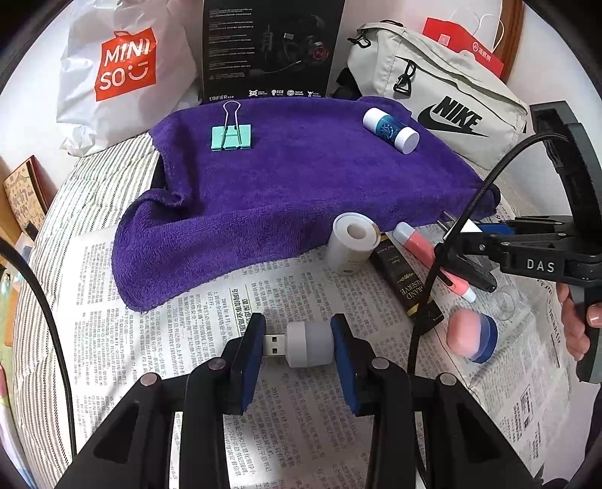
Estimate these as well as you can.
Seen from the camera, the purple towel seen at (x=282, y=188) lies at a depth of 184 mm.
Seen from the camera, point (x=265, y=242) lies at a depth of 137 mm.
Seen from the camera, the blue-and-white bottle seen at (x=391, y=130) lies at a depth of 240 mm.
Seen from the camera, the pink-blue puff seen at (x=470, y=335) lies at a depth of 112 mm.
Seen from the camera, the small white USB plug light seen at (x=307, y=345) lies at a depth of 101 mm.
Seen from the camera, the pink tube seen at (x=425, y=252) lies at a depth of 157 mm.
